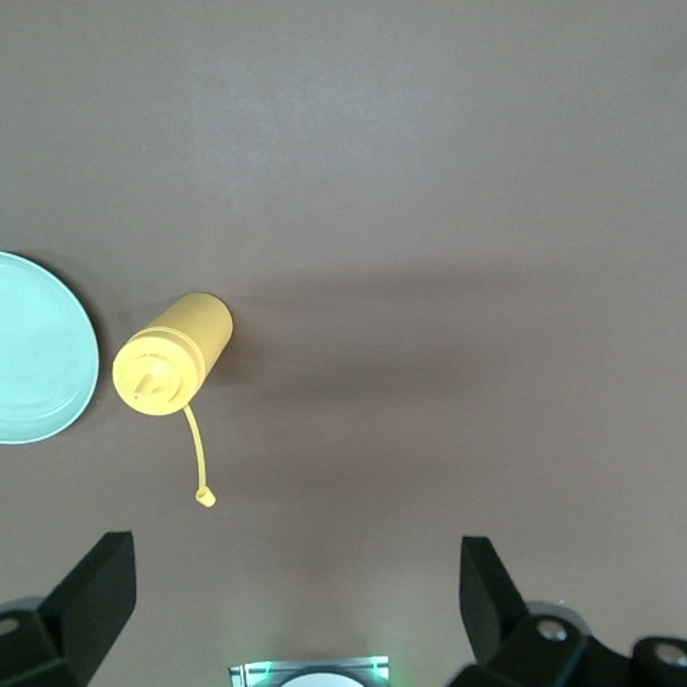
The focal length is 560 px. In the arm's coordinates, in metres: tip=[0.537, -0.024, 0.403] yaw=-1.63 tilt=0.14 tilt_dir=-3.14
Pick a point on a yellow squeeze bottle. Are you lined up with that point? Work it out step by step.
Yellow squeeze bottle: pixel (162, 365)
Where the gripper would land: (320, 304)
Error right in the picture ≈ -0.111 m
Error up in the picture ≈ -0.012 m
Picture right, in the arm's axes = (cos(yaw), sin(yaw)) = (cos(-1.63), sin(-1.63)) = (-0.059, -0.998)
Picture up, in the arm's axes = (-sin(yaw), cos(yaw)) = (0.998, -0.059)
Move = error right * picture right + error up * picture up = -0.111 * (-0.059, -0.998) + (-0.012) * (0.998, -0.059) = (-0.005, 0.111) m
Target = tip + move = (0.537, -0.024) + (-0.005, 0.111) = (0.532, 0.087) m
Distance to move = sqrt((-0.005)^2 + 0.111^2) = 0.111 m
Lined up (within 0.02 m)? 0.111 >= 0.02, so no
